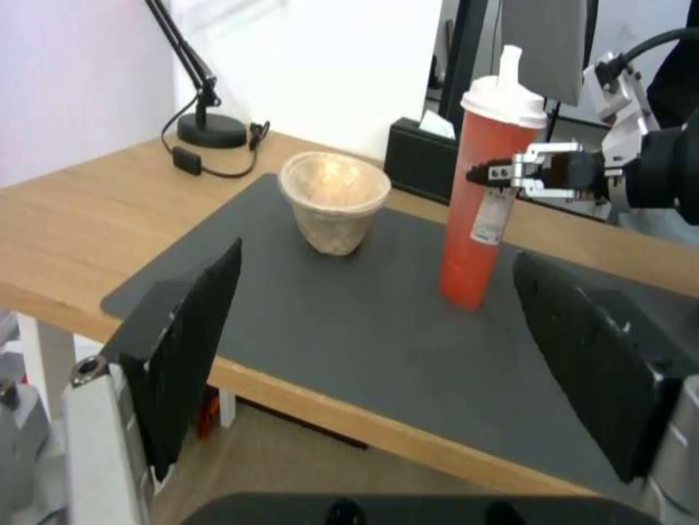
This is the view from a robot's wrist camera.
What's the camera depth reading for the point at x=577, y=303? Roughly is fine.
10 centimeters
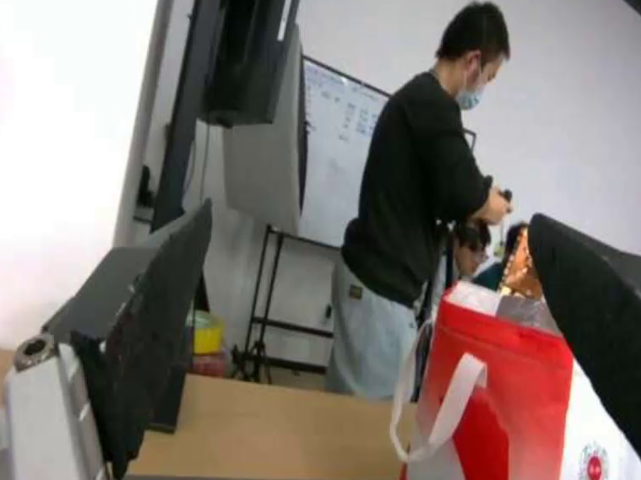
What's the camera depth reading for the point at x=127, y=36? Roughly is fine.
71 centimeters
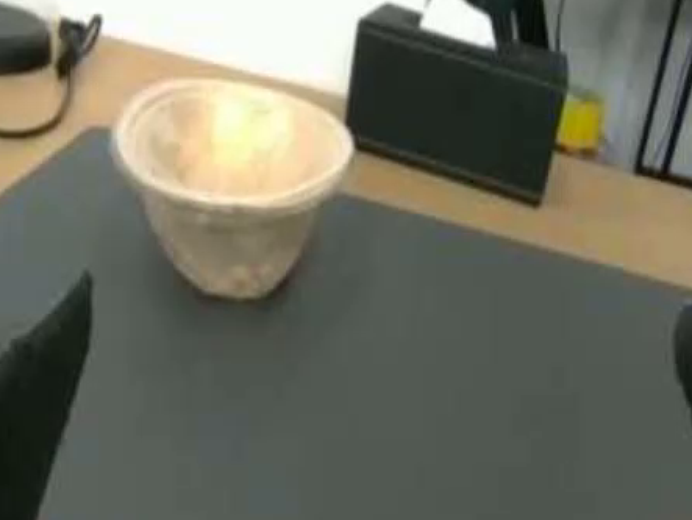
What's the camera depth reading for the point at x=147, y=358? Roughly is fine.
42 centimeters
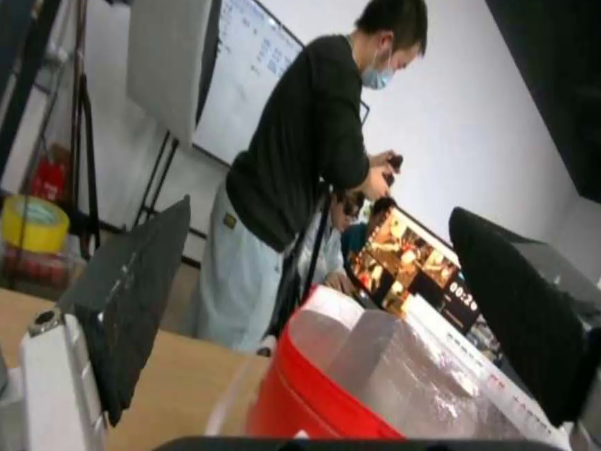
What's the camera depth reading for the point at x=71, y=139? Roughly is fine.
229 centimeters
